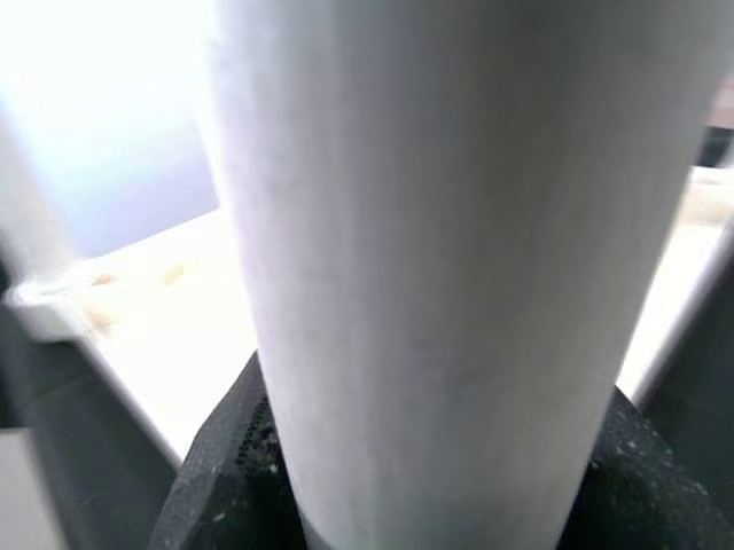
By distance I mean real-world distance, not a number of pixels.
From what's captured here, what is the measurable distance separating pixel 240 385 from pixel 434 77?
0.176ft

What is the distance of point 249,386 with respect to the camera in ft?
0.23

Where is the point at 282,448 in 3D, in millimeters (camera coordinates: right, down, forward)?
(-11, 24, 62)

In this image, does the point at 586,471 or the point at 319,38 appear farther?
the point at 586,471

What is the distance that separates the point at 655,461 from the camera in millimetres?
60

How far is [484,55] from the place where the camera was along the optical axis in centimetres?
3.9

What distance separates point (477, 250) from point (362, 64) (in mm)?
21

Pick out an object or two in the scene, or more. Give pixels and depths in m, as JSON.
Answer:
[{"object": "leg", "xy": [459, 265], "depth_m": 0.048}]

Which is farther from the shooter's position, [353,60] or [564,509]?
[564,509]

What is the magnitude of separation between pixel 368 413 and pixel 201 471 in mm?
23

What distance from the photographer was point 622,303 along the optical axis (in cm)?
5.4

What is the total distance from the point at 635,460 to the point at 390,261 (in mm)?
43

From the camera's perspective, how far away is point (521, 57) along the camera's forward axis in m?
0.04

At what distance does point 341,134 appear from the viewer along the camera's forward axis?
4.4 centimetres

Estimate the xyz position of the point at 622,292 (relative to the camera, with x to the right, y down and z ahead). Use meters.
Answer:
(0.029, 0.003, 0.053)

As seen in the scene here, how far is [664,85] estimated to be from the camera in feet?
0.14

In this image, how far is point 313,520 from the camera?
0.201ft
